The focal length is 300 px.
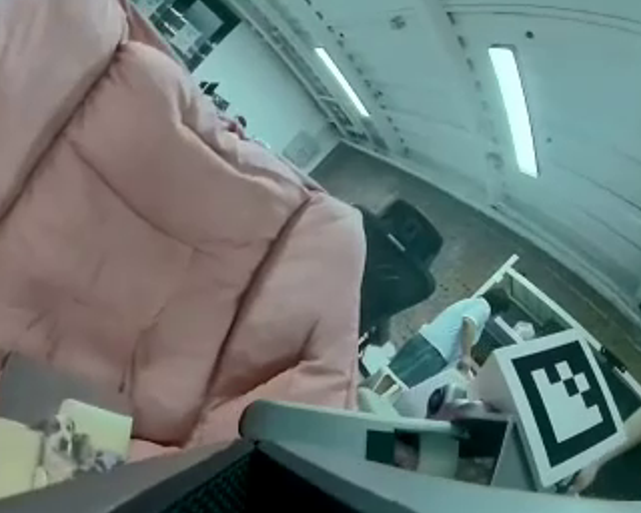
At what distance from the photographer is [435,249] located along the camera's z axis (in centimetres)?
134.2

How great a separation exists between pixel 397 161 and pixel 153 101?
5291mm

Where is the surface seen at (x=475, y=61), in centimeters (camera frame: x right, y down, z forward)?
(150.4, -183.0, 259.1)

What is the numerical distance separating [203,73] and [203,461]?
18.720ft

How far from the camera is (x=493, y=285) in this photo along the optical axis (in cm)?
287.4

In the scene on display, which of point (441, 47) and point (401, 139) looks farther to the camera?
point (401, 139)

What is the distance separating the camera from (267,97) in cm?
495.7

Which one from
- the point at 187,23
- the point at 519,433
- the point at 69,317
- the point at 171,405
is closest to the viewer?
the point at 519,433

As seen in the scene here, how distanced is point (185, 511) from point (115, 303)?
1.167 ft

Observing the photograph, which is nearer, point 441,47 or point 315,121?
point 441,47

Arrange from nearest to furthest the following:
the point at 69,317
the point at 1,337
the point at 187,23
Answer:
the point at 1,337 < the point at 69,317 < the point at 187,23

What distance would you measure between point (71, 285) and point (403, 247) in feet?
4.01

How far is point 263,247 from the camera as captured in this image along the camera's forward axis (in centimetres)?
49.8

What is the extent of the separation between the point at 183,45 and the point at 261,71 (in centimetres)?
140.2

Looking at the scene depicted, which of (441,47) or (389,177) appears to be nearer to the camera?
(441,47)

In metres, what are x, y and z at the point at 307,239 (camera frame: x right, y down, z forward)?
(-0.022, -0.030, 0.524)

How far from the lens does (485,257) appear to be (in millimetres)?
3762

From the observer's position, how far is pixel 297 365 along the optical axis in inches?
16.88

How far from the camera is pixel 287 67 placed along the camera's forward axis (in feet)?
16.26

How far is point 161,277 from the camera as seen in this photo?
1.248ft

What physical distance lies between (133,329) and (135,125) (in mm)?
269

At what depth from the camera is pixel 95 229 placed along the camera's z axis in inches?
12.10

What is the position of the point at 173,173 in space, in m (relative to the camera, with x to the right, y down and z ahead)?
(-0.187, -0.114, 0.361)
